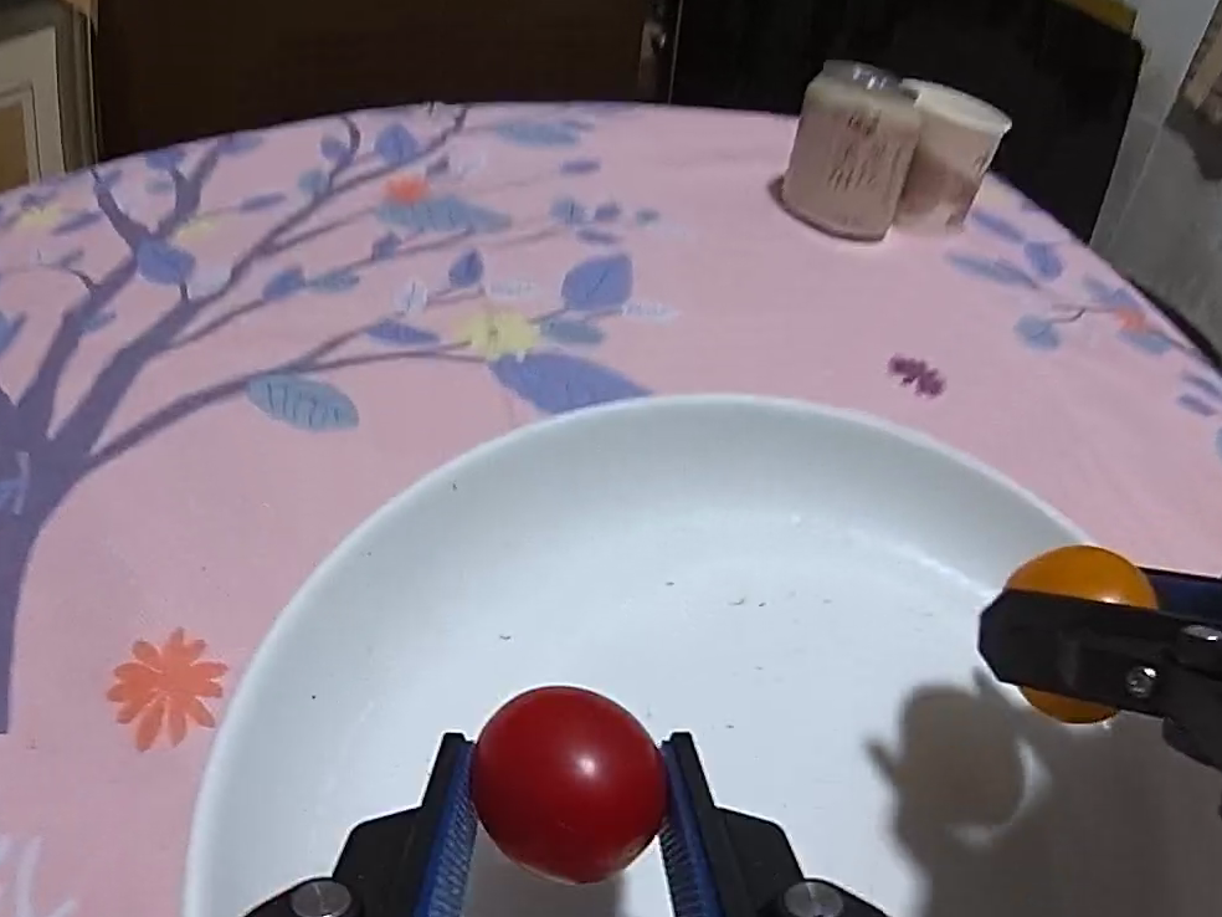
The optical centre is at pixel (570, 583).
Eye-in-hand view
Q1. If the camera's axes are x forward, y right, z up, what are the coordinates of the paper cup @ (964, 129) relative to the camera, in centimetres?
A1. (32.7, 22.1, 24.3)

